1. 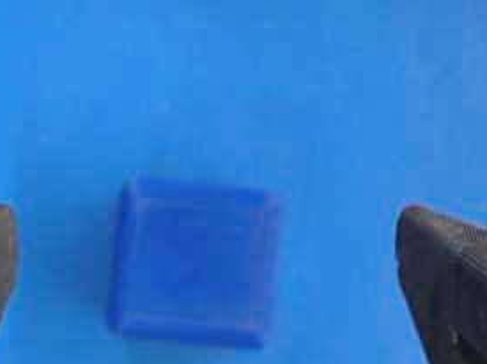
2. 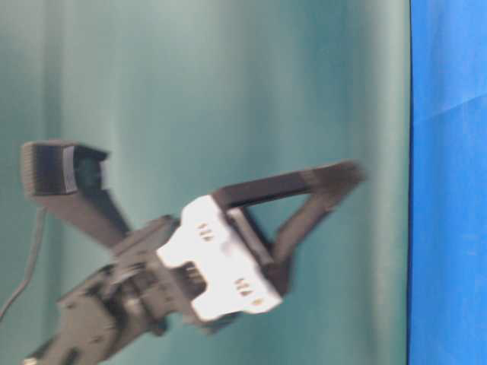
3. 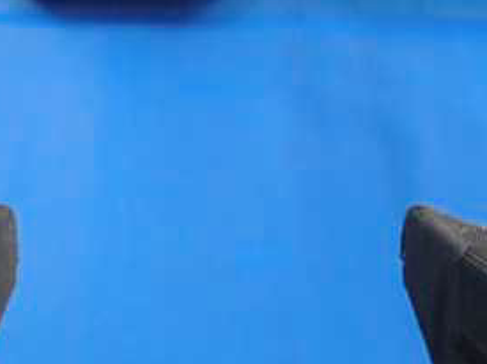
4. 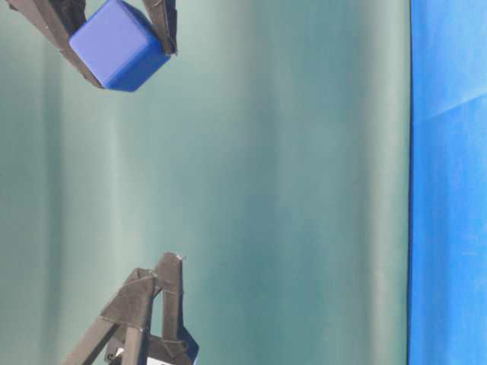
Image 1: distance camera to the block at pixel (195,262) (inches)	10.4
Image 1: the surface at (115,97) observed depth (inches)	12.0
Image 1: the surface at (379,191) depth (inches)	12.2
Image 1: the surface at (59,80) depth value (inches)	12.0
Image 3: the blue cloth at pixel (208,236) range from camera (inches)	19.8
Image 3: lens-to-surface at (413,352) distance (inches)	18.4
